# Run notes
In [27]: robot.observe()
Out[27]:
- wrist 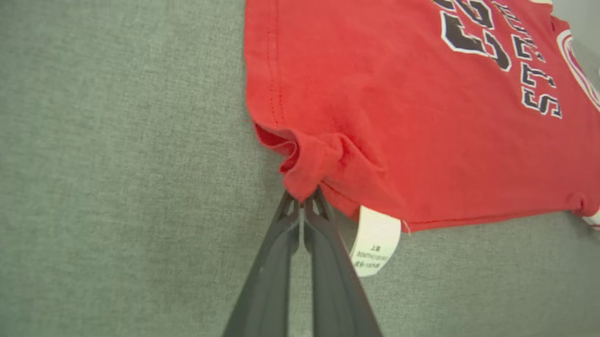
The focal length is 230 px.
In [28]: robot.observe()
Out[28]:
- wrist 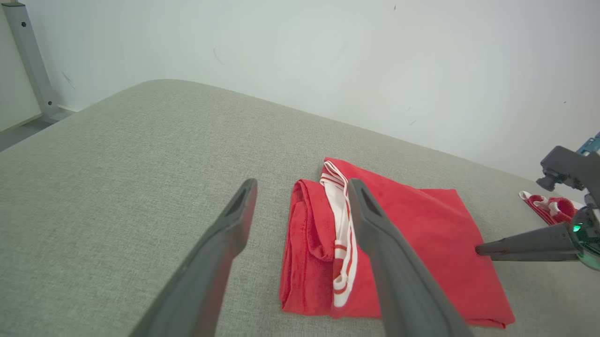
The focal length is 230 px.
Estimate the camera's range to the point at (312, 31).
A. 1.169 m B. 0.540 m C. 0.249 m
B. 0.540 m

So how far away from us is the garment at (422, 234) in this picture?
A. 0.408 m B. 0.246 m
B. 0.246 m

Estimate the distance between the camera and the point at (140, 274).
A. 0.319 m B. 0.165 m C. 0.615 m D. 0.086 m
B. 0.165 m

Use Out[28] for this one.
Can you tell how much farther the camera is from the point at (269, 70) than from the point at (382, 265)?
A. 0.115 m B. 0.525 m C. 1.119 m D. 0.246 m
B. 0.525 m

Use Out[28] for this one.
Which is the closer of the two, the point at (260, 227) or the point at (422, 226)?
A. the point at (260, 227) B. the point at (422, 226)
A. the point at (260, 227)

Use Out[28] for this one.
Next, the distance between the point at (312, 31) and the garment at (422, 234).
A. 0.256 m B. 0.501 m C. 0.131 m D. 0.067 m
B. 0.501 m

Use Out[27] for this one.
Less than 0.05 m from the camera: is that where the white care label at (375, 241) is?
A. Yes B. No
B. No

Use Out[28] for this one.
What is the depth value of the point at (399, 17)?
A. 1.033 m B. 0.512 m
B. 0.512 m

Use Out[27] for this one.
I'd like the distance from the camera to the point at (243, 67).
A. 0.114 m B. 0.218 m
A. 0.114 m

